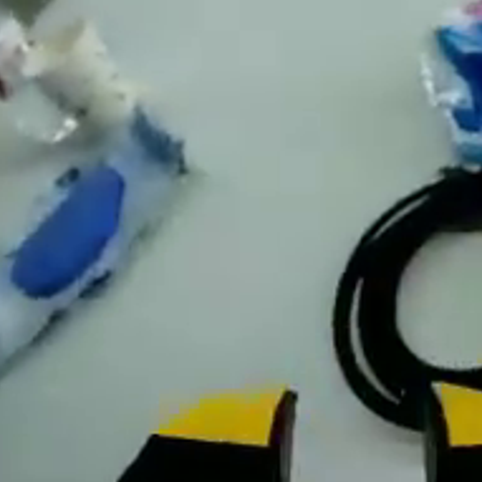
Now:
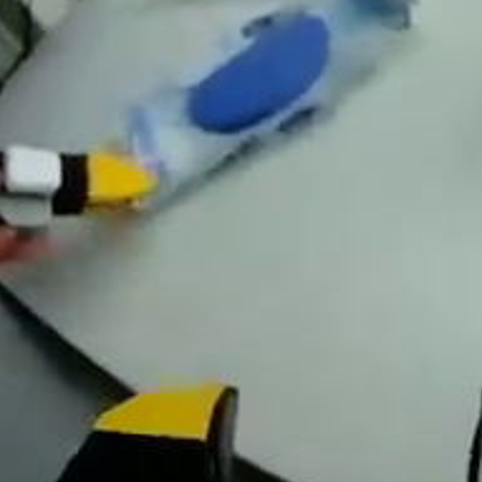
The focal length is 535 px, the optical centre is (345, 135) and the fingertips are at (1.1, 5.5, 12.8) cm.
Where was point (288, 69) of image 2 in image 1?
[86, 233]
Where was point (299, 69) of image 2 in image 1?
[94, 233]
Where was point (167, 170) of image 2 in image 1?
out of view
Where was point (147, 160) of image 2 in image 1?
out of view
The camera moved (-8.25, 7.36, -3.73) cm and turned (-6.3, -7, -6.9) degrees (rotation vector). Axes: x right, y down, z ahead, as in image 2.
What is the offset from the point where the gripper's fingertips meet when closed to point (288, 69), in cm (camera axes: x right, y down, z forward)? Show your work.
Match in image 1: (86, 233)
Lens distortion: too large to triangulate
Depth by eye ~ 33.7 cm
Right of the camera = (x - centre x) * depth / focal length = (288 - 345) * 33.7 / 535 = -3.6 cm
Down from the camera = (y - centre y) * depth / focal length = (69 - 135) * 33.7 / 535 = -4.2 cm
Offset = (right, down, depth) - fingertips = (-3.6, -4.2, 33.7) - (1.1, 5.5, 12.8) = (-4.7, -9.7, 20.9) cm
If I closed now, would that point be between the fingertips? no
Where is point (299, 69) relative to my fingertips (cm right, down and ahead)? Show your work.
Match in image 1: (94, 233)
Lens distortion: too large to triangulate
Depth by eye ~ 33.6 cm
Right of the camera = (x - centre x) * depth / focal length = (299 - 345) * 33.6 / 535 = -2.9 cm
Down from the camera = (y - centre y) * depth / focal length = (69 - 135) * 33.6 / 535 = -4.1 cm
Offset = (right, down, depth) - fingertips = (-2.9, -4.1, 33.6) - (1.1, 5.5, 12.8) = (-4.0, -9.6, 20.8) cm
If I closed now, would that point be between the fingertips? no
